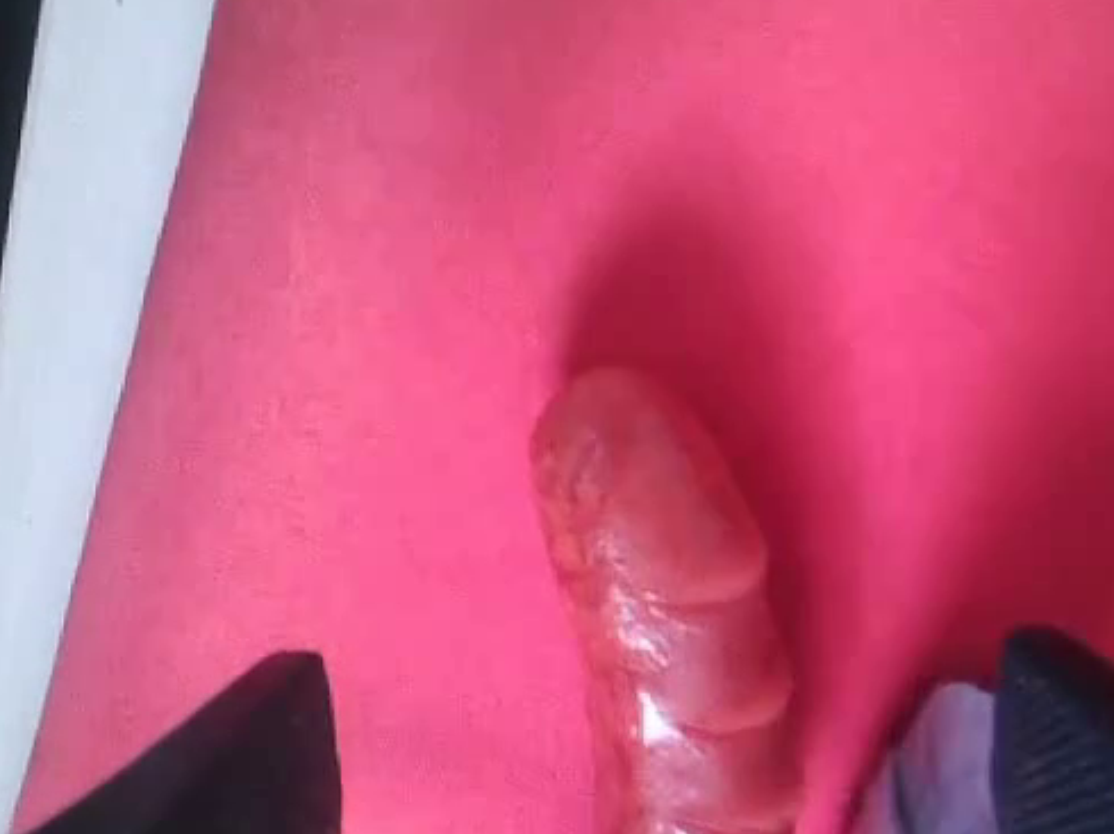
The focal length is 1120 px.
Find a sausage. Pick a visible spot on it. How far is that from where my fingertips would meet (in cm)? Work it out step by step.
Where the fingertips would meet: at (660, 727), depth ≈ 12.0 cm
Sausage: at (662, 685), depth ≈ 13.8 cm
Forward = object depth - fingertip depth = 13.8 - 12.0 = 1.8 cm
Right of the fingertips ≈ 0.0 cm
Down from the fingertips ≈ 0.0 cm
Straight-line distance = √(forward² + right² + down²) = √(1.8² + 0.0² + 0.0²) = 1.8 cm
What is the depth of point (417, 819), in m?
0.091
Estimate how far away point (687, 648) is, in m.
0.137
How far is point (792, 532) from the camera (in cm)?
15.7
